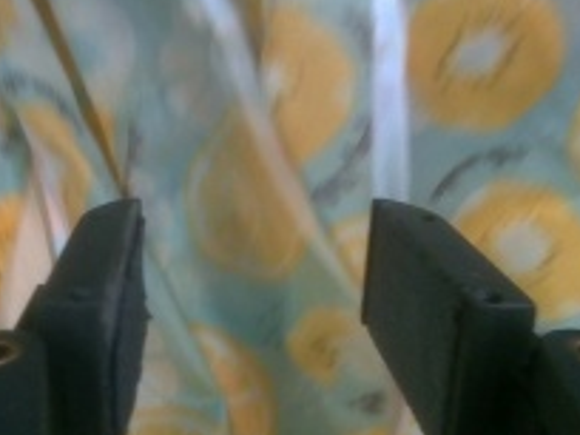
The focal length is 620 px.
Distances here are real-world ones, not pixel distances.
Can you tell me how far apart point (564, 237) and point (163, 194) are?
12.7cm

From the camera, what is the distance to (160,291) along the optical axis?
7.58 inches

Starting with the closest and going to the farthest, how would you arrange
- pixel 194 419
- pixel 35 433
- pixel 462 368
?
pixel 35 433 < pixel 462 368 < pixel 194 419

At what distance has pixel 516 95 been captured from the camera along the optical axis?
0.668ft

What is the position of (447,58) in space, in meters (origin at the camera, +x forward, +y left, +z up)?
(0.199, -0.048, 0.049)

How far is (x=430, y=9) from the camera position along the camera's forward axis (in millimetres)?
197

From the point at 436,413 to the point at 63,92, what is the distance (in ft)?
0.56

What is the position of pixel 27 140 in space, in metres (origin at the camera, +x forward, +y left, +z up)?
(0.201, 0.090, 0.026)

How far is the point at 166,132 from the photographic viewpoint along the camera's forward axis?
0.20 meters

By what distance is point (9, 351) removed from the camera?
0.07 m

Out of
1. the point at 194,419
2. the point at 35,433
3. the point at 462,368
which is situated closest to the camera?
the point at 35,433

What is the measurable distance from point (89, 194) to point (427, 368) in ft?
0.48

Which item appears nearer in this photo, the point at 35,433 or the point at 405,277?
the point at 35,433

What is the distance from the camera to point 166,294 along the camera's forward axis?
19.3 cm

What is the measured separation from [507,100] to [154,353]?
135mm

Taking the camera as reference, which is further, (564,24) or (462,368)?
(564,24)

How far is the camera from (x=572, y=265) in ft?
0.67

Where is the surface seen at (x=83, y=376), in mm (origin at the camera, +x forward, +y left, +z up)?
(70, 24, -19)

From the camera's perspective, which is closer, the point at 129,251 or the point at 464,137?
the point at 129,251

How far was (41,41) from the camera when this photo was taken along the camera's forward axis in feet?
0.67

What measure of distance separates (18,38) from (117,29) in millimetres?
37

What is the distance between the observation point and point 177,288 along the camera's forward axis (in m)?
0.20

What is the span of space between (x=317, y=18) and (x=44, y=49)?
0.310 feet
